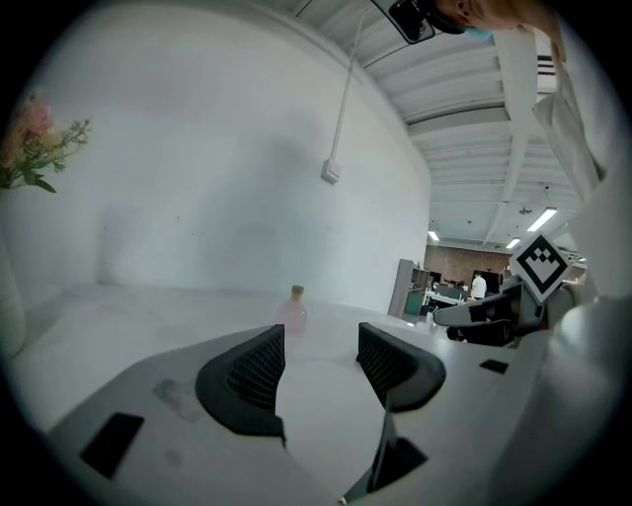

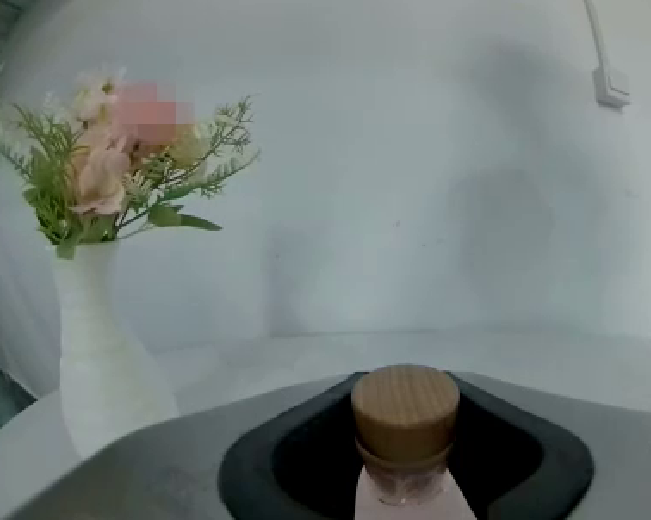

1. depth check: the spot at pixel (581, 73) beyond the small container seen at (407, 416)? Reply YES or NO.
YES
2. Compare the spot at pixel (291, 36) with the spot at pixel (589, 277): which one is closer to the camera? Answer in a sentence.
Comparing how far the spot at pixel (291, 36) and the spot at pixel (589, 277) are from the camera, the nearer is the spot at pixel (589, 277).
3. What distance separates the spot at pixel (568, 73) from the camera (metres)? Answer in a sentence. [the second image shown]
The distance between the lens and the spot at pixel (568, 73) is 0.327 m.
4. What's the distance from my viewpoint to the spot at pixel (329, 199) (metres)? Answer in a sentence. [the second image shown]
The camera sees the spot at pixel (329, 199) at a depth of 0.497 m.
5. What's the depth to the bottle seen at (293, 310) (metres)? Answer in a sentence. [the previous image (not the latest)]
The z-distance from the camera to the bottle seen at (293, 310) is 0.341 m.
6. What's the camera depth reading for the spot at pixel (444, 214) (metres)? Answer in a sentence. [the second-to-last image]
The camera is separated from the spot at pixel (444, 214) by 2.987 m.
